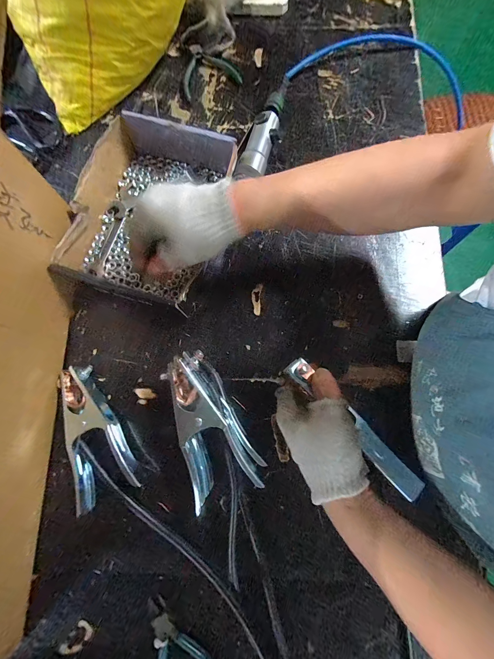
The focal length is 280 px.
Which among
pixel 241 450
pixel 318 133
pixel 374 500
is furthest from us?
pixel 318 133

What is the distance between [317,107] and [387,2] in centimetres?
29.4

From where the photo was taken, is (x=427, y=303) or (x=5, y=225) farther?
(x=427, y=303)

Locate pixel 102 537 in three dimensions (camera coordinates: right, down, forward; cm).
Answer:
(-17.0, 24.4, 32.5)

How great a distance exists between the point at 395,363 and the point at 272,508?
241 mm

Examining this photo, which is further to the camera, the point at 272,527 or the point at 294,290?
the point at 294,290

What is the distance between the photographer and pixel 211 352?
0.374m

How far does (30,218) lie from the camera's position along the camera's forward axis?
30.4 cm

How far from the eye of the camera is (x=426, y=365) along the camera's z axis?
319mm

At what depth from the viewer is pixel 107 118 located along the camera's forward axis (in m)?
0.458

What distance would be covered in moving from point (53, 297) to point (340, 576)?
19.10 inches

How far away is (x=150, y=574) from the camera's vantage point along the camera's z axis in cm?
31.9

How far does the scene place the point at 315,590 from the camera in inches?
12.58

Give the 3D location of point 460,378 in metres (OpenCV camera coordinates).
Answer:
(0.197, 0.046, 0.255)

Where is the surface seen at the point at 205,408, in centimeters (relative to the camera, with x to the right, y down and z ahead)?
(-4.7, 8.9, 31.3)

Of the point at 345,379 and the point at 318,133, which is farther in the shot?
the point at 318,133

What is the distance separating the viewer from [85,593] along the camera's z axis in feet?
1.019

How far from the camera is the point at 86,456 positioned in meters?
0.334

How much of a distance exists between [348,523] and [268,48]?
72.3cm

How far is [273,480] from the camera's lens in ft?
1.129

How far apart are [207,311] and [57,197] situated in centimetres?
23.9

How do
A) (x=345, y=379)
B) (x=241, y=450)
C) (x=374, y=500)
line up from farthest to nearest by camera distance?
(x=345, y=379) > (x=241, y=450) > (x=374, y=500)

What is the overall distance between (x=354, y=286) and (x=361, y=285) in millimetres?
11
